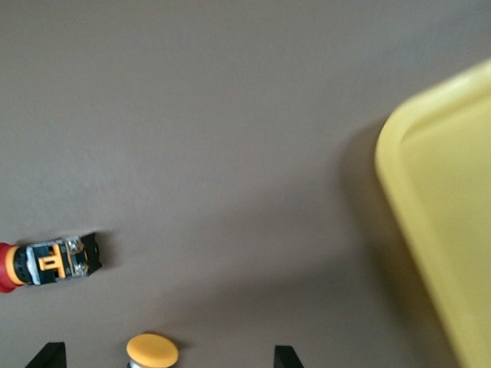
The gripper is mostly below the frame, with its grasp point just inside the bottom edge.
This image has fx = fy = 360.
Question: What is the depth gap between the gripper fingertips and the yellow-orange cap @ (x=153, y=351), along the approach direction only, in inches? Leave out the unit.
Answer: 4

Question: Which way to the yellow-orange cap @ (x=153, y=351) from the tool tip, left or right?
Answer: left

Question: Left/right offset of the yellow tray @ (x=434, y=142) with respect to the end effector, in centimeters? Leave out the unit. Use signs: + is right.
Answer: +18

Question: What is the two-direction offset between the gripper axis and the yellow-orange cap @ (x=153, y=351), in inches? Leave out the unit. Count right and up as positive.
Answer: [-1, -2]

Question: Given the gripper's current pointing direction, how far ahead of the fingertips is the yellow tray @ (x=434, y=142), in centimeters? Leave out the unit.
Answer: 11

